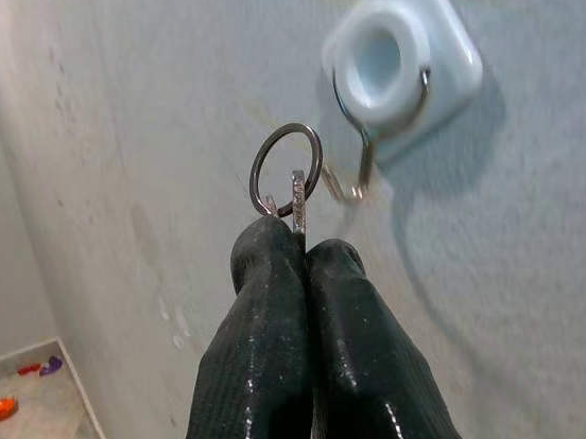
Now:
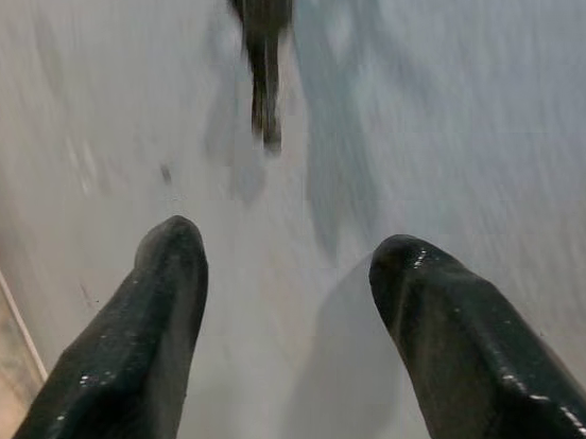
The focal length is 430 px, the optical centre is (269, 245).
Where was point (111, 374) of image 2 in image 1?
on the gripper
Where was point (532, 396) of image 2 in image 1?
on the gripper
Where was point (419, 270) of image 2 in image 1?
on the gripper
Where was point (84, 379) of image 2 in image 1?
on the gripper
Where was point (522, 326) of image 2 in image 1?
on the gripper
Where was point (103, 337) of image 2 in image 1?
on the gripper
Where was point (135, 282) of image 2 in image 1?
on the gripper
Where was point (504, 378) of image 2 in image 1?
on the gripper
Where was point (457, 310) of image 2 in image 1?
on the gripper
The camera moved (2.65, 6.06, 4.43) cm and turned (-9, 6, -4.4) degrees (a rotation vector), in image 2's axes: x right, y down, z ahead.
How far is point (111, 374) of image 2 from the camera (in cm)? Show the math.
In image 1: it moves with the camera, so can't triangulate
Depth by eye ≈ 5.7 cm
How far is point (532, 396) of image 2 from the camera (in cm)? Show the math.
In image 1: it moves with the camera, so can't triangulate
Depth by eye ≈ 5.7 cm
